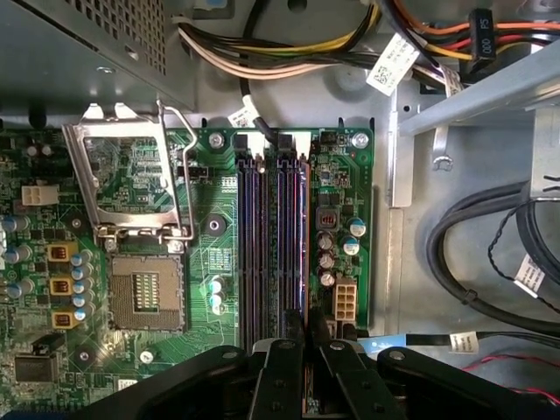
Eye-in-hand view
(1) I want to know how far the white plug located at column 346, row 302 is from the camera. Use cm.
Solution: 17.0 cm
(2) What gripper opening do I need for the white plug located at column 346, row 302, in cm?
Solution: 1.1 cm
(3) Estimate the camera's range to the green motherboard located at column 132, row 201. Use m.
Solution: 0.181 m
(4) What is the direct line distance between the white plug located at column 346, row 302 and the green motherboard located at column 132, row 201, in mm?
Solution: 121 mm
